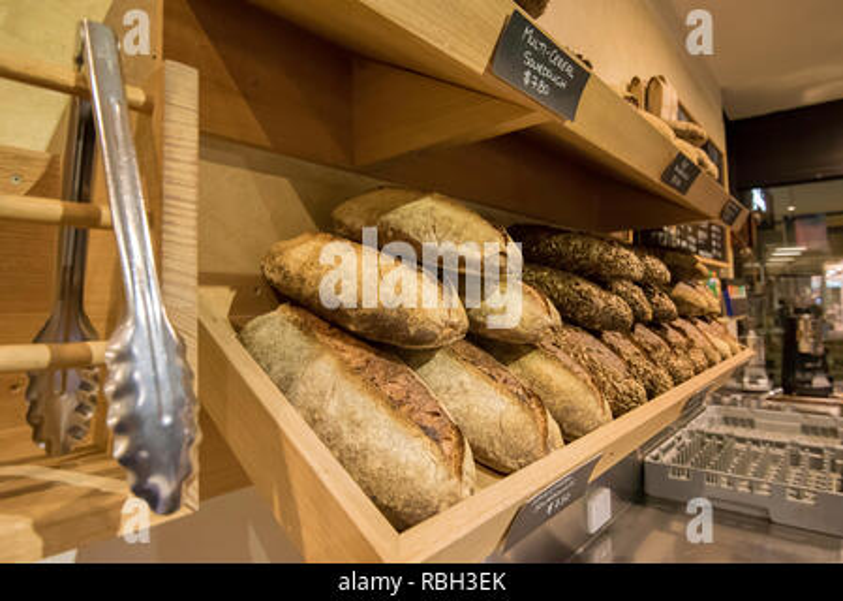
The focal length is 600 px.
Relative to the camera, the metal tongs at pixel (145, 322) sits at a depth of 35 cm.
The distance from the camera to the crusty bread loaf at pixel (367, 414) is 55 cm.
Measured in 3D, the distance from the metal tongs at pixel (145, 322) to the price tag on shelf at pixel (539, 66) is 49 cm.
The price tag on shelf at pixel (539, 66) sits 65 cm from the camera.
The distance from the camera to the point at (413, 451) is 53 cm.
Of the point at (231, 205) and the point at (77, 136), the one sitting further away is the point at (231, 205).
